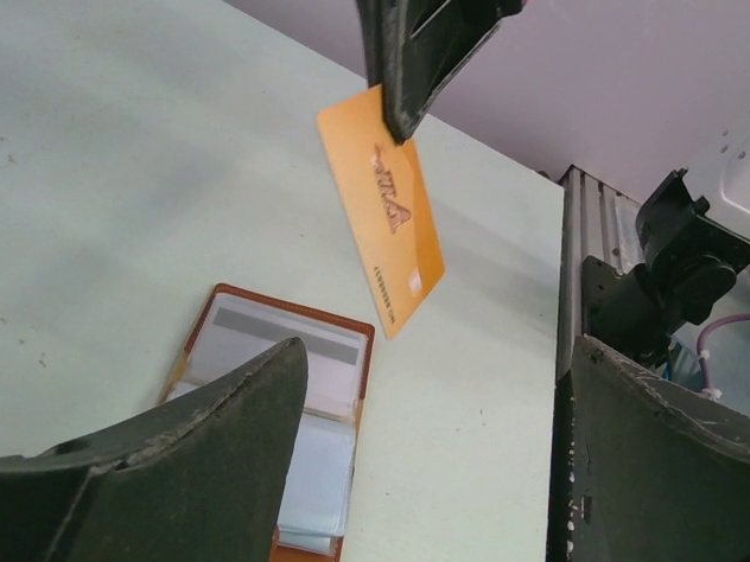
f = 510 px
Which one's nearer to the gripper jaws — the card holder at (247,320) or the orange card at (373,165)?
orange card

